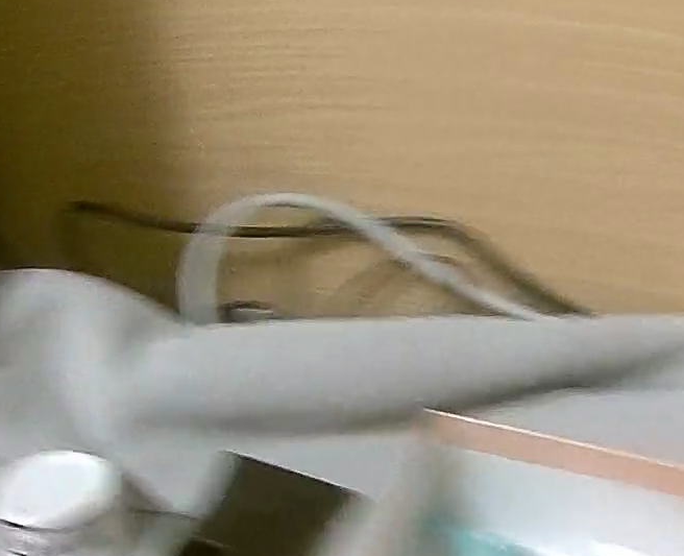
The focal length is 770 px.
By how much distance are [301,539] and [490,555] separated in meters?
0.079

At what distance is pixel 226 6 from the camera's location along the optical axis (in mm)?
385

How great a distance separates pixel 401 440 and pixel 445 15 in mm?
204

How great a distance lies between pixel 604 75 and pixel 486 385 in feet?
0.526

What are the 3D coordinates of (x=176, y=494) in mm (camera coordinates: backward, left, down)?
(-336, 74, 96)

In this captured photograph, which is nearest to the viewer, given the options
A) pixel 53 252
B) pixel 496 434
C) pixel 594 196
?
pixel 496 434

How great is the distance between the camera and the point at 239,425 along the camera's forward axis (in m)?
0.343

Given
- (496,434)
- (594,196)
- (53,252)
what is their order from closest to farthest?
(496,434), (594,196), (53,252)

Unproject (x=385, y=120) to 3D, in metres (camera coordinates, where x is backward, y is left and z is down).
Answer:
(-0.397, -0.023, -0.081)

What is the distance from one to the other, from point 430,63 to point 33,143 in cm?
24.1

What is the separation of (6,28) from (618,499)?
0.402m

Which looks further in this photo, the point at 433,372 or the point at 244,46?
the point at 244,46

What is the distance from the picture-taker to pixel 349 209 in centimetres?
41.4

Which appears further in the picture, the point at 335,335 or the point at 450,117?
the point at 450,117

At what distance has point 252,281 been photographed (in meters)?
0.451

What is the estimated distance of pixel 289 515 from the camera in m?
0.307

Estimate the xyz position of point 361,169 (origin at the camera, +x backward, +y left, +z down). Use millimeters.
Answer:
(-413, -11, -57)

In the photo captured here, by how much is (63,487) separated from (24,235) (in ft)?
0.781

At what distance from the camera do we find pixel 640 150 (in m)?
0.369

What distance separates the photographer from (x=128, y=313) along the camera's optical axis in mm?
336

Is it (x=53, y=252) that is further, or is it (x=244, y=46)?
(x=53, y=252)

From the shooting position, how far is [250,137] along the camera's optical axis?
420 millimetres

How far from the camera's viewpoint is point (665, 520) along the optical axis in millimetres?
285
